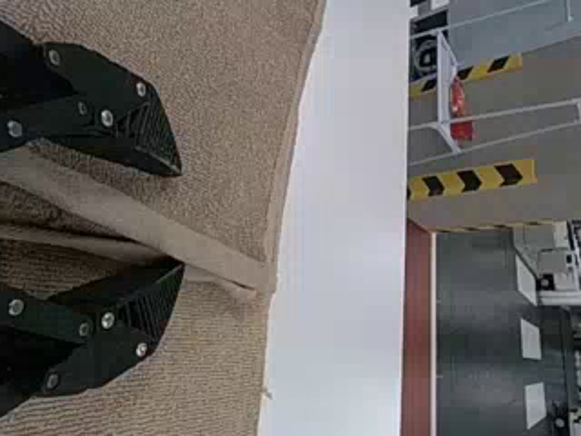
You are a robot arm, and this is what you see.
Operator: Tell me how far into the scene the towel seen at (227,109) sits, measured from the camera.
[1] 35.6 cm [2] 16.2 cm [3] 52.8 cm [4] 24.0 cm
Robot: 4
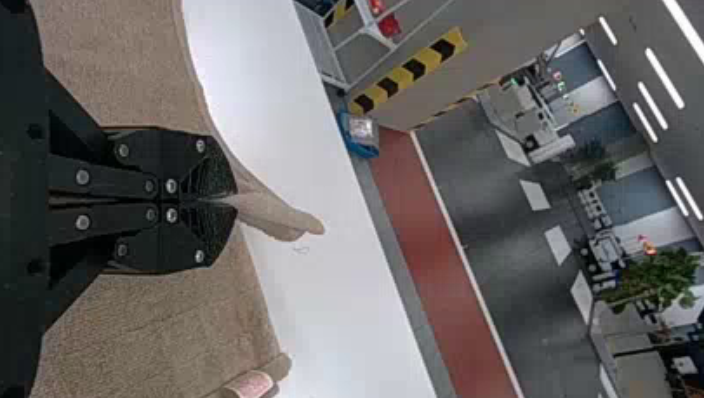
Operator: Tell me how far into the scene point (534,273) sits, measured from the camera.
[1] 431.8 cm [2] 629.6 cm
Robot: 1
